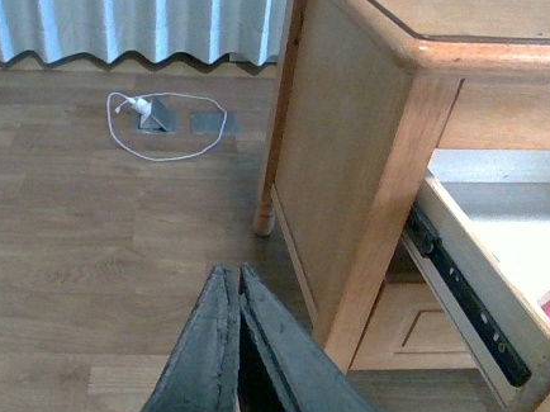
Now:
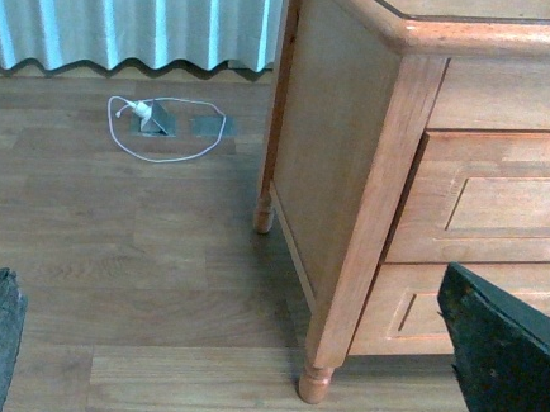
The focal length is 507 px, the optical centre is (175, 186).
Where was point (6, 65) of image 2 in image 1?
[4, 57]
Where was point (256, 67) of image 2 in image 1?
[258, 61]
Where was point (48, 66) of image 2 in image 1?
[47, 59]
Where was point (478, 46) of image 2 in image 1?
[494, 67]
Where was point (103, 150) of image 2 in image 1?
[102, 148]
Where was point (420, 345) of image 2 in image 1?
[422, 360]
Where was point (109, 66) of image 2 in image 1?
[108, 59]
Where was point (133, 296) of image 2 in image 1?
[132, 301]
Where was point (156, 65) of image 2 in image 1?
[156, 58]
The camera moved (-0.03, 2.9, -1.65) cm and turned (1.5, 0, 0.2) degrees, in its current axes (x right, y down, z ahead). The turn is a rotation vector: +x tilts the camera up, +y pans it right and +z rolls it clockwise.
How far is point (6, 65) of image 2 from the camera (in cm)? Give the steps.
Same point in image 1: (4, 57)
Lens distortion: small
Without the rotation = (4, 57) rotated by (-1.5, 0, -0.2) degrees = (5, 72)
Shift in y = 72 − 65 = 7 px, too small to triangulate
Depth by eye ≈ 152.3 cm
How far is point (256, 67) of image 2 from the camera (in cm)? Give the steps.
Same point in image 1: (258, 61)
Lens distortion: small
Without the rotation = (258, 61) rotated by (-1.5, 0, -0.2) degrees = (257, 75)
Shift in y = 75 − 67 = 8 px, too small to triangulate
Depth by eye ≈ 155.8 cm
